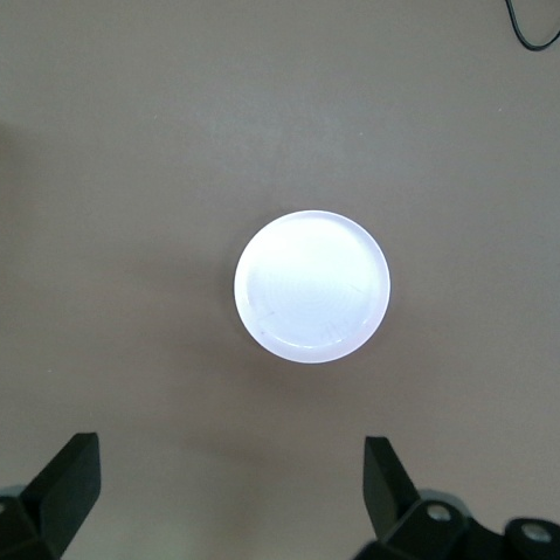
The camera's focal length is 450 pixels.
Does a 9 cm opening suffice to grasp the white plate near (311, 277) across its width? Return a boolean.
False
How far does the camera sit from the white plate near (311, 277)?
Approx. 55.0 cm.
